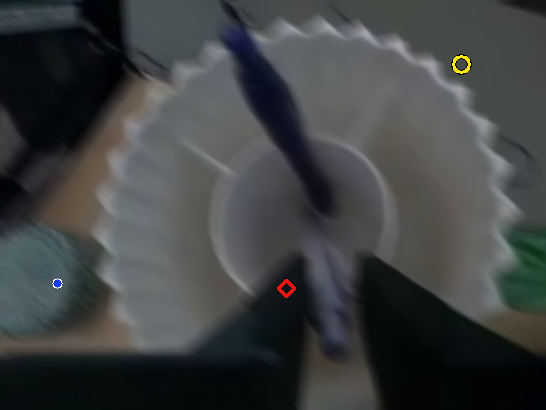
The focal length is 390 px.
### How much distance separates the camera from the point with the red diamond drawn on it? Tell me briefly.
0.080 m or so.

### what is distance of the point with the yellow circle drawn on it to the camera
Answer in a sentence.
The camera is 1.160 m from the point with the yellow circle drawn on it.

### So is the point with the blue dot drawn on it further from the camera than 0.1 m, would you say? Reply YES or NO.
YES

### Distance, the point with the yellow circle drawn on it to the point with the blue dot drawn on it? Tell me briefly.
Somewhere around 1.275 m.

